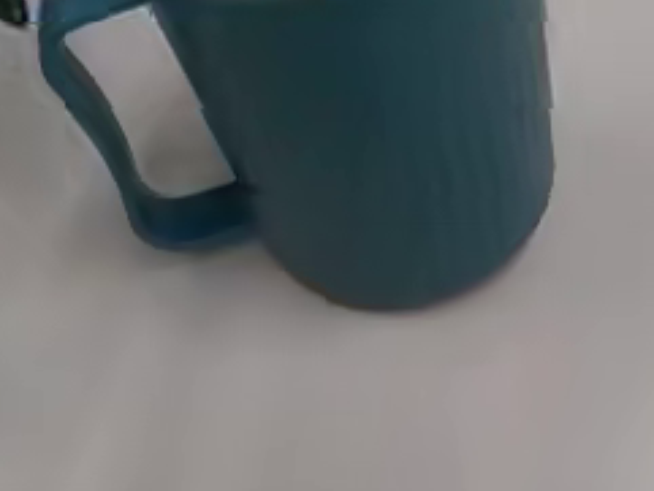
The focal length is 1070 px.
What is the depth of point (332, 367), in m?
0.242
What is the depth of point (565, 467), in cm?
21.6
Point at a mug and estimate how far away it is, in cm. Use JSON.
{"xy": [370, 25], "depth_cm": 18.6}
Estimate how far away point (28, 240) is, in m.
0.287
